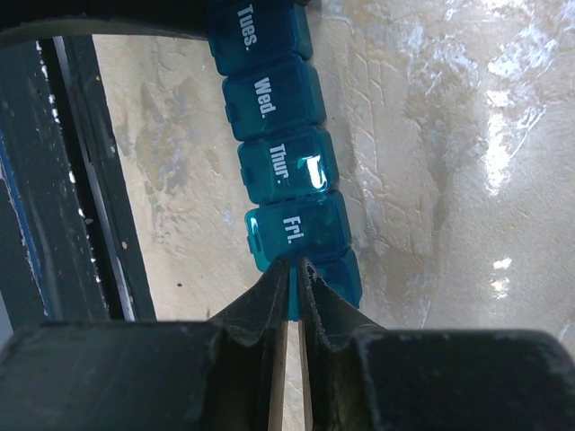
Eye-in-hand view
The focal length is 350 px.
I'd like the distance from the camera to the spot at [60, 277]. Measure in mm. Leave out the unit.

257

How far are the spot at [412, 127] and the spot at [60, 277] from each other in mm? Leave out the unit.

260

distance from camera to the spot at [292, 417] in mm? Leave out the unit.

214

